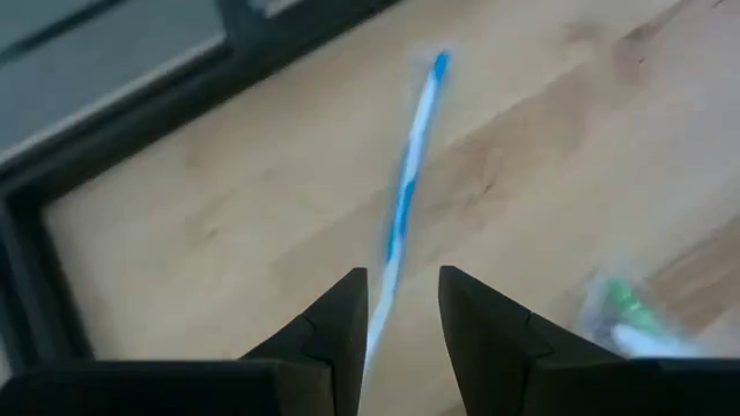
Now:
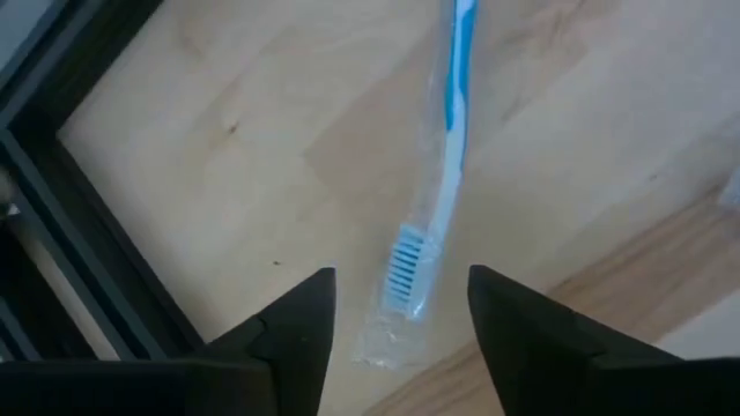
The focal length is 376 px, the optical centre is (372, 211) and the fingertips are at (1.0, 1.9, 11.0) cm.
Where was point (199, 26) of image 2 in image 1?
[210, 148]
